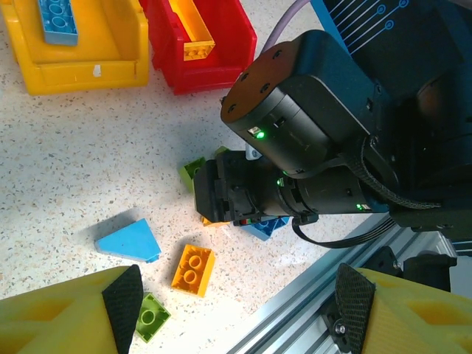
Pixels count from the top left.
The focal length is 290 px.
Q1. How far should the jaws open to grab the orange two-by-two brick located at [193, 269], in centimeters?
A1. 3.6 cm

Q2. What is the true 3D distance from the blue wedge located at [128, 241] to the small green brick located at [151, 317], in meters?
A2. 0.076 m

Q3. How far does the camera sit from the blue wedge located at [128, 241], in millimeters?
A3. 272 mm

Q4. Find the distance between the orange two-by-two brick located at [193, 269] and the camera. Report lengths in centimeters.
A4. 30.8 cm

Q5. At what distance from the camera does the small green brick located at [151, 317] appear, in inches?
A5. 10.7 in

